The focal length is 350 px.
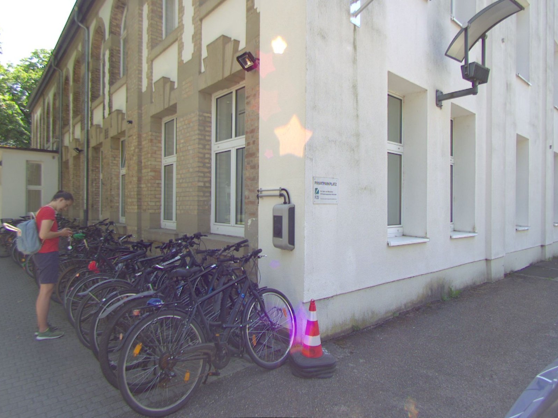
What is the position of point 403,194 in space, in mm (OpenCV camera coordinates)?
(2054, -225, 5771)

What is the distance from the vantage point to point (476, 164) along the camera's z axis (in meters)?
6.82

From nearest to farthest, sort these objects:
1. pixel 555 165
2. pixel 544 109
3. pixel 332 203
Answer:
pixel 332 203, pixel 544 109, pixel 555 165

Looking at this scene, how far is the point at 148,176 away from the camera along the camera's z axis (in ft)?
23.9

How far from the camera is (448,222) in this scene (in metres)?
5.96

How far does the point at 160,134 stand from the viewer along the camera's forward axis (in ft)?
24.0

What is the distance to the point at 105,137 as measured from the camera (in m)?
9.63

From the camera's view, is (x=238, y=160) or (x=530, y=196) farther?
(x=530, y=196)

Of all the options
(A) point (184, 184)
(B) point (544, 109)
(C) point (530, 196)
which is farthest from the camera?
(B) point (544, 109)

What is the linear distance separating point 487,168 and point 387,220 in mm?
3294

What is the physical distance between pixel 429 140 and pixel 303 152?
2.82 metres

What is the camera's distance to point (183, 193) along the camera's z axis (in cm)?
603

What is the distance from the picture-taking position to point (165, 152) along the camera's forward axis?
286 inches

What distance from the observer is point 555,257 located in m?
10.7

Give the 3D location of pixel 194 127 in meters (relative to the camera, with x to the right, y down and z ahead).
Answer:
(-1.41, -1.31, 5.70)

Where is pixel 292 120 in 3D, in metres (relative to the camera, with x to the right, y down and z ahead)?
(0.14, -0.94, 3.81)

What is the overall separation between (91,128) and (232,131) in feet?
23.7

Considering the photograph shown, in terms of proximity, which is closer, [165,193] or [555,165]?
[165,193]

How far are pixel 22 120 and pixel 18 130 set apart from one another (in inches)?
323

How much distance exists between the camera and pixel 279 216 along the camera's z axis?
3782mm

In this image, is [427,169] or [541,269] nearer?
[427,169]

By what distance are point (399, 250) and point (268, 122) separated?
2.52 metres

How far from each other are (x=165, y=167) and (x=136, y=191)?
0.88 metres
